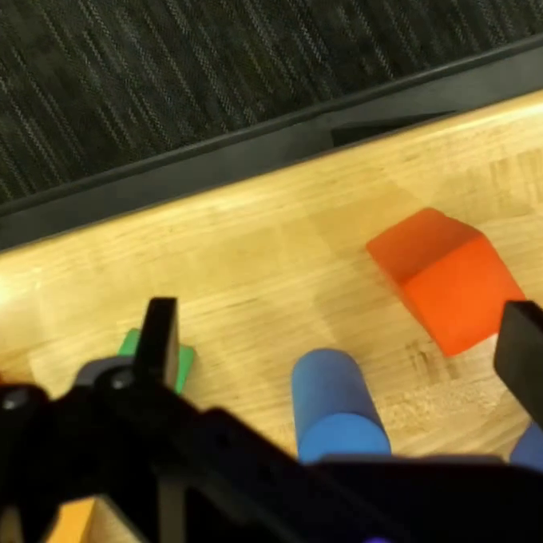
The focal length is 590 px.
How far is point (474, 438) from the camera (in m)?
0.313
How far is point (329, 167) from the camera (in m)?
0.289
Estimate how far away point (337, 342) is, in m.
0.307
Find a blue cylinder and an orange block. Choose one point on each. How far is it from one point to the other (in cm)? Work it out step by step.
Blue cylinder: pixel (339, 430), depth ≈ 23.2 cm
Orange block: pixel (435, 256), depth ≈ 22.4 cm
Gap across the image ≈ 7.7 cm
Depth gap = 23.2 - 22.4 = 0.8 cm
Straight-line distance = √(gap across the image² + depth gap²) = √(7.7² + 0.8²) = 7.7 cm
